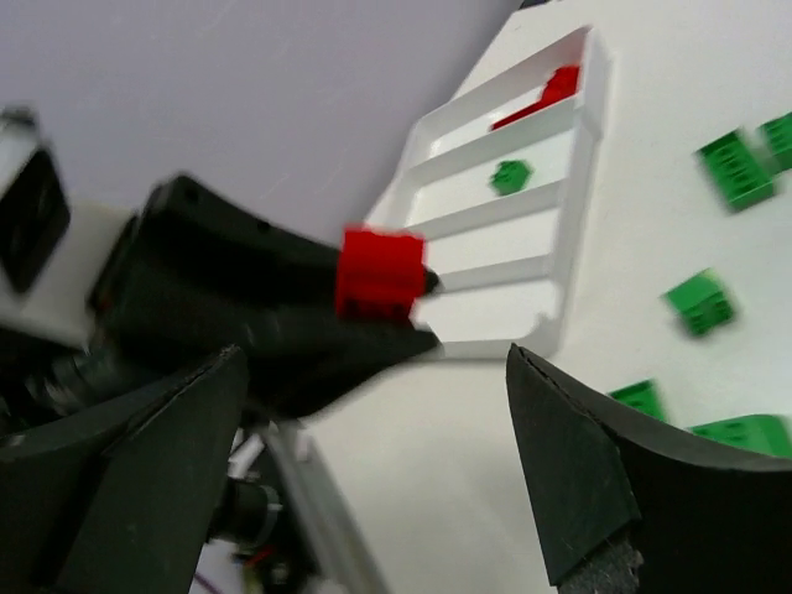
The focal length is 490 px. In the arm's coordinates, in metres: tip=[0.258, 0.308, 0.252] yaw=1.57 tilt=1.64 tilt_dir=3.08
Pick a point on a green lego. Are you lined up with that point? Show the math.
Green lego: at (733, 166)
Where the gripper would land if lowered straight down: (671, 547)
Error right in the picture ≈ 0.142 m
Error up in the picture ≈ 0.227 m
Picture right, in the arm's axes = (cos(yaw), sin(yaw)) = (cos(1.57), sin(1.57)) = (0.001, 1.000)
Picture up, in the arm's axes = (-sin(yaw), cos(yaw)) = (-1.000, 0.001)
Move = error right * picture right + error up * picture up = 0.142 * (0.001, 1.000) + 0.227 * (-1.000, 0.001) = (-0.227, 0.142) m
Goal = tip + move = (0.258, 0.308) + (-0.227, 0.142) = (0.031, 0.450) m
Distance to move = sqrt((-0.227)^2 + 0.142^2) = 0.268 m
Lined up (within 0.02 m)? 0.268 >= 0.02, so no
